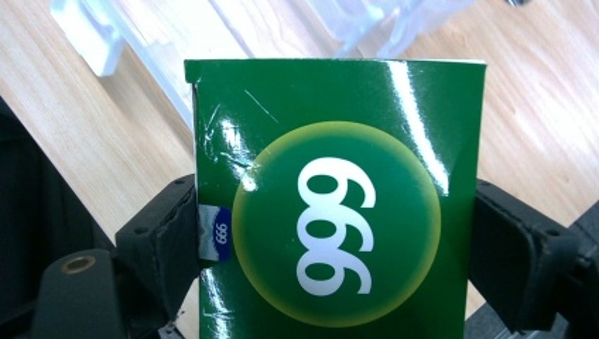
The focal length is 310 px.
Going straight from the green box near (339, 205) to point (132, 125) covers 27.9 centimetres.
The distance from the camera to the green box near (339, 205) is 7.9 centimetres.
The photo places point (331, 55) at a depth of 31.9 centimetres.
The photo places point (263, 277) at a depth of 8.3 centimetres.
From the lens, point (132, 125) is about 29.3 centimetres away.
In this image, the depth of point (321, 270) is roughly 8.2 centimetres.
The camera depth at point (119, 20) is 21.1 centimetres.
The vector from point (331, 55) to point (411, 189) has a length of 27.1 centimetres.
